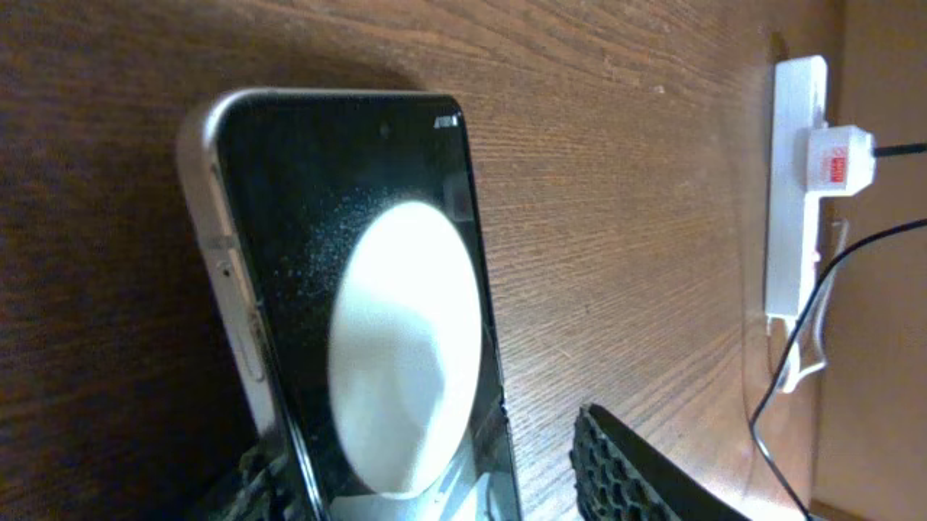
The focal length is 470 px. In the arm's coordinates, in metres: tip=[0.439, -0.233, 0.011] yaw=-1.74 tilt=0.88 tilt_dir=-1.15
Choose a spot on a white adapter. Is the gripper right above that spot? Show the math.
White adapter: pixel (821, 167)
Where the gripper would land: (388, 400)
Error right in the picture ≈ 0.355 m
Error up in the picture ≈ 0.101 m
Picture right, in the arm's axes = (cos(yaw), sin(yaw)) = (cos(-1.74), sin(-1.74)) = (-0.168, -0.986)
Picture up, in the arm's axes = (-sin(yaw), cos(yaw)) = (0.986, -0.168)
Move = error right × picture right + error up × picture up = 0.355 × (-0.168, -0.986) + 0.101 × (0.986, -0.168) = (0.040, -0.367) m
Target = tip + move = (0.439, -0.233) + (0.040, -0.367) = (0.479, -0.600) m
Length of the move = √(0.040² + (-0.367)²) = 0.369 m
Lined up (within 0.02 m)? 0.369 ≥ 0.02, so no
